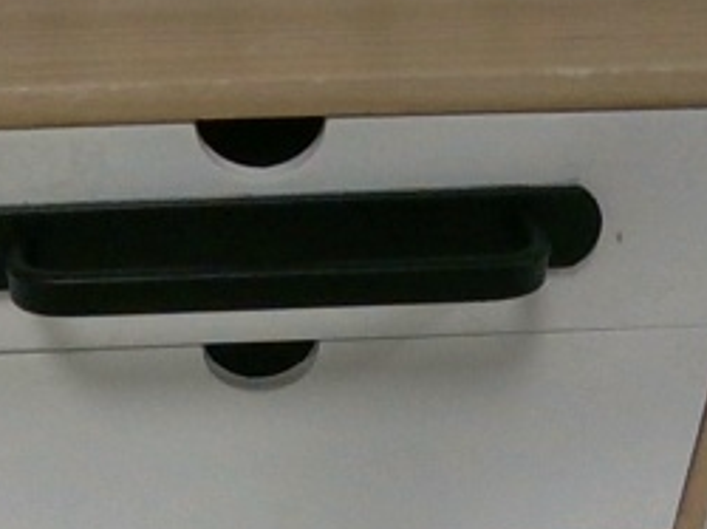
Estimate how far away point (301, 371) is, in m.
0.393
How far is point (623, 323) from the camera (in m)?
0.378
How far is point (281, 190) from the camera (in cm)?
34.2
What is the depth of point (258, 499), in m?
0.387
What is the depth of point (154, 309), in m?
0.348
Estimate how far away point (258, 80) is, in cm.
33.6
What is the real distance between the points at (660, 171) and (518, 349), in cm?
7.7
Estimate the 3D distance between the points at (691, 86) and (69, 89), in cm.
18.8
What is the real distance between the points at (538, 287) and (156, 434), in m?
0.139
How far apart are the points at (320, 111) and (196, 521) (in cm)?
17.9
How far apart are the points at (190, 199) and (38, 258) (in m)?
0.050
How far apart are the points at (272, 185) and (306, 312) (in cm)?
4.2
